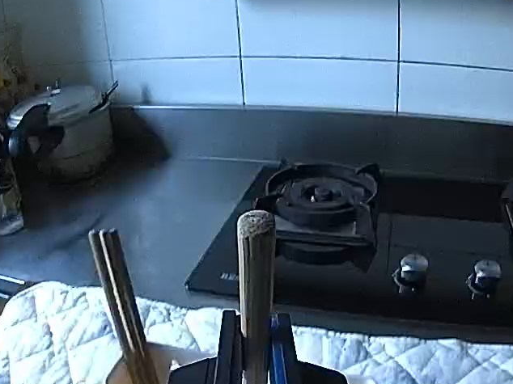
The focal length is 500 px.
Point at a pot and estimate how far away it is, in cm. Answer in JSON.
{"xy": [58, 128], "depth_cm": 95.9}
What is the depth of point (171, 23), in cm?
102.8
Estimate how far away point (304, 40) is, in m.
0.960
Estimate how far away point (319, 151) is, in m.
1.035
